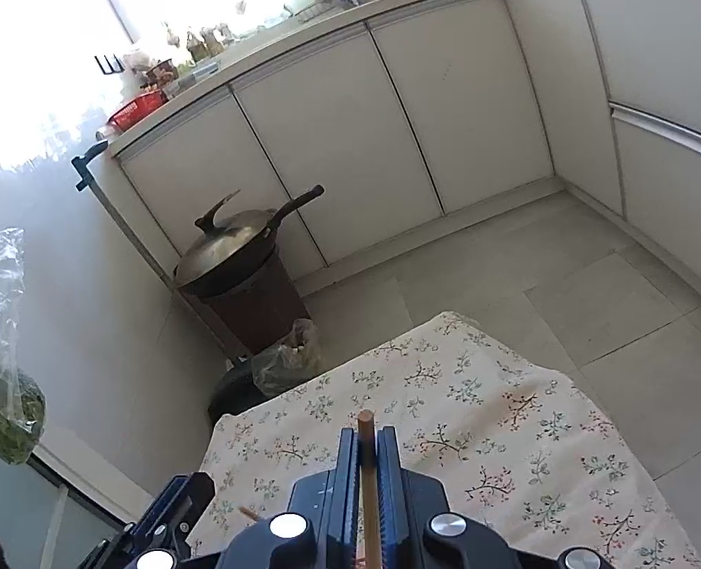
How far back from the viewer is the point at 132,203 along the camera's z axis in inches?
45.16

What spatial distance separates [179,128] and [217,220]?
298 mm

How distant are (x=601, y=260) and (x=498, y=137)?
48.6 cm

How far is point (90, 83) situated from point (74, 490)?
123.7 centimetres

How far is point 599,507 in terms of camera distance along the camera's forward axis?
33.5 centimetres

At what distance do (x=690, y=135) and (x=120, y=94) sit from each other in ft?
5.44

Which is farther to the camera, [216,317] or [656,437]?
[216,317]

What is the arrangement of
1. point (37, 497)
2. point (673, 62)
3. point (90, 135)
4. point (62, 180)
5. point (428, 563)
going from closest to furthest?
point (428, 563)
point (37, 497)
point (673, 62)
point (62, 180)
point (90, 135)

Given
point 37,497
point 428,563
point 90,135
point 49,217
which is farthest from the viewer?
point 90,135

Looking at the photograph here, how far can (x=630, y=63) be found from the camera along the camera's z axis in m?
0.64

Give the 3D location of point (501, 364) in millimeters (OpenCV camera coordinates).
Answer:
(209, 108, 559)

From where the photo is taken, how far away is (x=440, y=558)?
6.5 centimetres

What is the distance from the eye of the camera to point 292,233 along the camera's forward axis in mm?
1314

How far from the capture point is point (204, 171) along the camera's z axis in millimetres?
1177

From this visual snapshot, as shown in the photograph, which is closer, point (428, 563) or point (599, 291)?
point (428, 563)

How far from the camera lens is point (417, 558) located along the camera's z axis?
66 mm

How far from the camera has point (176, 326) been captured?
1123 millimetres

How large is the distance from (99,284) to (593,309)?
1148 millimetres

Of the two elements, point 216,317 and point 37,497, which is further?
point 216,317

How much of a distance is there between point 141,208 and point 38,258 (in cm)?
52.9

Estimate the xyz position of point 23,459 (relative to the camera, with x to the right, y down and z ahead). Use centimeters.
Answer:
(-34.0, 16.4, 31.7)

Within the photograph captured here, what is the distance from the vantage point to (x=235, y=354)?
3.927 ft

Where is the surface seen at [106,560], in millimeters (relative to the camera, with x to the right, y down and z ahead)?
(-138, 145, 170)
